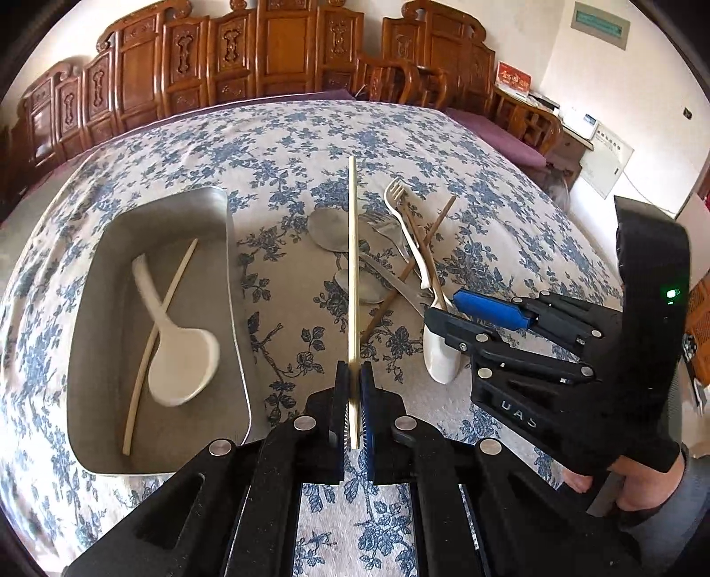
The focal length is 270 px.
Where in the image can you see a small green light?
[671,293]

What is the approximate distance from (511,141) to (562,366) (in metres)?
1.234

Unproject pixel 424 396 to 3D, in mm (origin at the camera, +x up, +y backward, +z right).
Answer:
(-64, -173, 48)

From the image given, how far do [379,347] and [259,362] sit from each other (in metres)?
0.084

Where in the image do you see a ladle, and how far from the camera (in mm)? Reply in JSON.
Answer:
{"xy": [182, 355], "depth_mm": 145}

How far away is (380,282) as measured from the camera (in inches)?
8.86

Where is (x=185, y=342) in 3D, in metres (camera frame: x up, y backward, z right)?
(-0.026, -0.150, -0.109)

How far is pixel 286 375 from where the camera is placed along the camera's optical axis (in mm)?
171

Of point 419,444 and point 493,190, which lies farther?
point 493,190

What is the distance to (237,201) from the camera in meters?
0.267

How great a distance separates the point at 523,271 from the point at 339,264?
0.669 ft

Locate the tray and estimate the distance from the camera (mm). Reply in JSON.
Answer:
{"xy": [231, 275], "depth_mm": 156}

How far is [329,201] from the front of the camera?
280 millimetres

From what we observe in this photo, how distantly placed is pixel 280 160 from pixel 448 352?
0.318 metres

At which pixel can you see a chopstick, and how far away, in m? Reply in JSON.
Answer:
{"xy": [147, 355], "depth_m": 0.156}

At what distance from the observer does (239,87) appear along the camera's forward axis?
849mm

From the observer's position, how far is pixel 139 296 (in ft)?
0.601

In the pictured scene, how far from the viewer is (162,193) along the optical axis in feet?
0.886

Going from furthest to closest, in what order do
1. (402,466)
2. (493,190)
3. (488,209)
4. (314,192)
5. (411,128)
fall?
1. (411,128)
2. (493,190)
3. (488,209)
4. (314,192)
5. (402,466)

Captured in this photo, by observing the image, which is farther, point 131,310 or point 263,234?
point 263,234

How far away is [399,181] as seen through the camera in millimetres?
325
